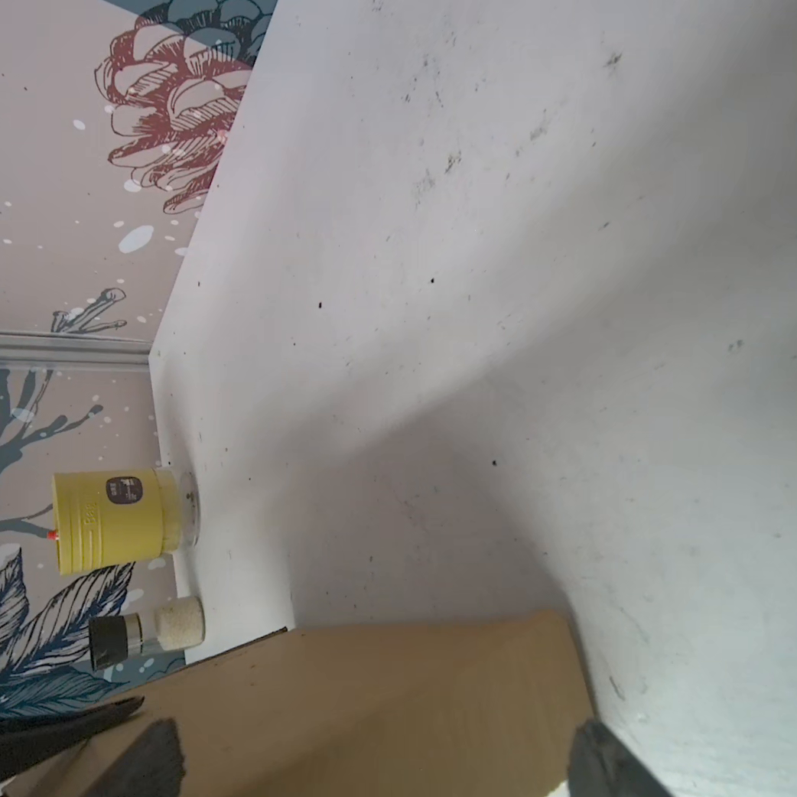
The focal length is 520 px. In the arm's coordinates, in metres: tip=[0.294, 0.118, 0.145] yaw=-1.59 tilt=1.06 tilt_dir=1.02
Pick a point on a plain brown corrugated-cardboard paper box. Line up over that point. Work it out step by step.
Plain brown corrugated-cardboard paper box: at (376, 743)
Where the gripper would land: (714, 614)
Offset right in the picture: about -0.053 m
Offset up in the picture: about -0.034 m
Picture right, in the arm's axes = (cos(yaw), sin(yaw)) = (cos(-1.59), sin(-1.59)) = (-0.019, -1.000)
Picture up, in the arm's axes = (-sin(yaw), cos(yaw)) = (1.000, -0.019)
Move = offset right * picture right + offset up * picture up = -0.053 * (-0.019, -1.000) + (-0.034) * (1.000, -0.019) = (-0.033, 0.054) m
Target = tip + move = (0.294, 0.118) + (-0.033, 0.054) = (0.261, 0.172) m
Distance to move = sqrt((-0.033)^2 + 0.054^2) = 0.063 m
Lined up to begin with (within 0.02 m)? 0.063 >= 0.02, so no
